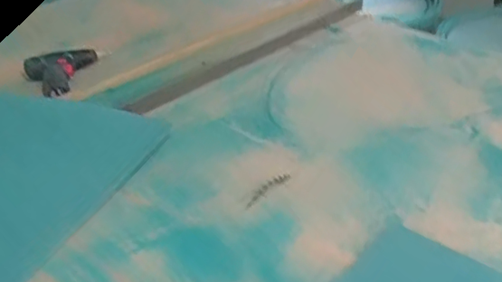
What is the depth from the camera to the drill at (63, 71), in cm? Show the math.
Opposite edges: (24, 73), (98, 57)
Real span parallel to the image plane ≈ 17.1 cm
Span in pixels = √((98 - 24)² + (73 - 57)²) = 76 px
Focal length ≈ 540 px
Depth = focal length × real span / span in pixels = 540 × 17.1 / 76 = 121.5 cm
